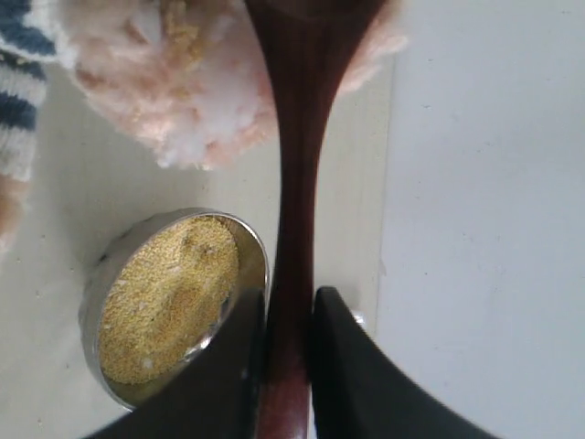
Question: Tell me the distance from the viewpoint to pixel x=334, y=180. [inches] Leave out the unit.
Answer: 19.8

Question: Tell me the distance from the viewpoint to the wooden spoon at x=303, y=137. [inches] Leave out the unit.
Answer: 4.1

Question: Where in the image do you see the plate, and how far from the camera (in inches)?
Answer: not in the image

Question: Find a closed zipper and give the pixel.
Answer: not in view

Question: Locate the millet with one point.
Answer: x=170, y=292

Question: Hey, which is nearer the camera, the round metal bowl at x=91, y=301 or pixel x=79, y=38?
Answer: pixel x=79, y=38

